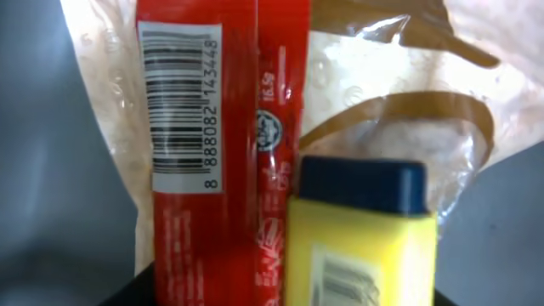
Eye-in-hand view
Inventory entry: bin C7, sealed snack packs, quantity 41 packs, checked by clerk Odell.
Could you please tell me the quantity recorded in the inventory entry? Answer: 41 packs
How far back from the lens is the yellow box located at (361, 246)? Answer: approx. 52 mm
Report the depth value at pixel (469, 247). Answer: approx. 119 mm
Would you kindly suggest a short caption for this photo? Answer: Close-up of assorted colourful packaged items
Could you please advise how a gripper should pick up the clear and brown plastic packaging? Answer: Pinch it gently by a loose fold, since the thin plastic may crumple or tear.
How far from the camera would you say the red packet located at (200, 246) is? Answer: approx. 58 mm
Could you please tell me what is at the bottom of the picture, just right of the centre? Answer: It is a yellow item with a dark blue top and a barcode on its front.
